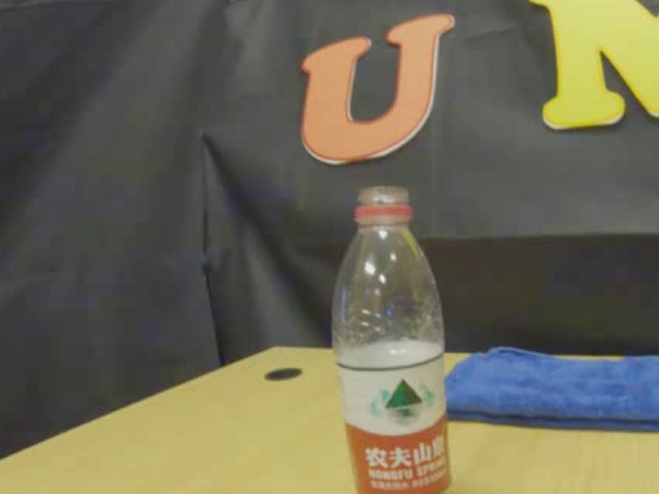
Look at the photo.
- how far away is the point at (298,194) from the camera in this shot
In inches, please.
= 36.9
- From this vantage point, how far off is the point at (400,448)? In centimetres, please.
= 24.7
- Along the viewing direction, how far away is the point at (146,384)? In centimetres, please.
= 93.2
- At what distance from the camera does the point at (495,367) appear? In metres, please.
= 0.531
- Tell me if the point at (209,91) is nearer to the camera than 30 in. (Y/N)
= N
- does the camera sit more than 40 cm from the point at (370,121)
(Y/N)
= Y
